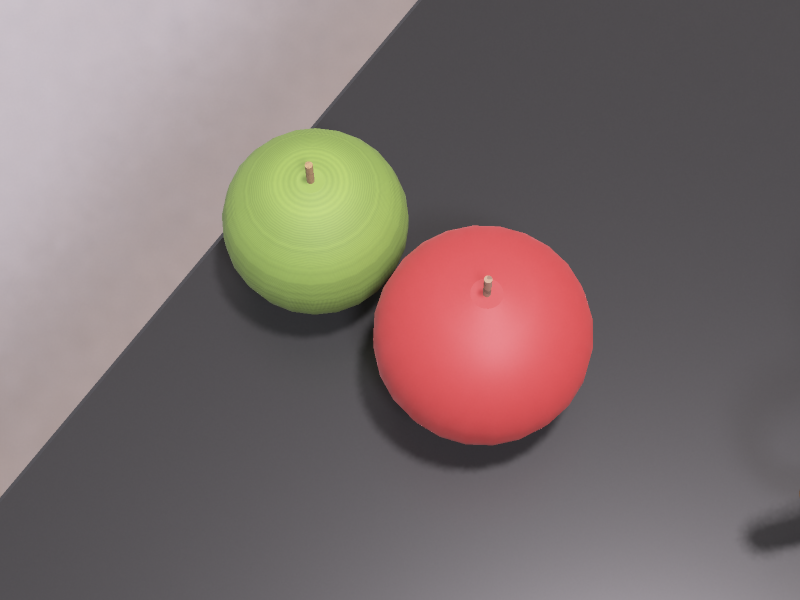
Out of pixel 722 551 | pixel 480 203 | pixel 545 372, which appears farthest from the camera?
pixel 480 203

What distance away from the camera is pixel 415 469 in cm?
52.6

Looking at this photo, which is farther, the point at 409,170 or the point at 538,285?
the point at 409,170

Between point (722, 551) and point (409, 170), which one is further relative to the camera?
point (409, 170)

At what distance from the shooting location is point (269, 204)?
19.90 inches

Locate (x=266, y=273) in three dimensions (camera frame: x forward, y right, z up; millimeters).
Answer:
(511, -43, 8)

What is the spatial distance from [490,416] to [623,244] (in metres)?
0.105

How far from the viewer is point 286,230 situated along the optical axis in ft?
1.651

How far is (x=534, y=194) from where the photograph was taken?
56.7 centimetres

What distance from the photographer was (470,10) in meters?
0.599

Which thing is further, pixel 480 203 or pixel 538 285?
pixel 480 203

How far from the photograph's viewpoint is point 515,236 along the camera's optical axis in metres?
0.499

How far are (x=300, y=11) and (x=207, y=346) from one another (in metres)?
0.921

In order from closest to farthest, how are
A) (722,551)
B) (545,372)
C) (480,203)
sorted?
(545,372) → (722,551) → (480,203)

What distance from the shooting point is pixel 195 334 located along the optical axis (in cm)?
54.6

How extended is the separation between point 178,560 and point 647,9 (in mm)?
266

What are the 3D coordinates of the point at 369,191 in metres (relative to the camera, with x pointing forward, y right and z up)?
(0.509, -0.010, 0.034)

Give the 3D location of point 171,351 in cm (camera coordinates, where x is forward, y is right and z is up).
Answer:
(54.4, -7.7, -1.7)

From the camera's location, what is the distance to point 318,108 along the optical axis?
1.592 m

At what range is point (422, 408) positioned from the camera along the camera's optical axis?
0.492m

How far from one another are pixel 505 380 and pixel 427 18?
17.6 centimetres

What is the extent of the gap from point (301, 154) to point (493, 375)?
0.097 m
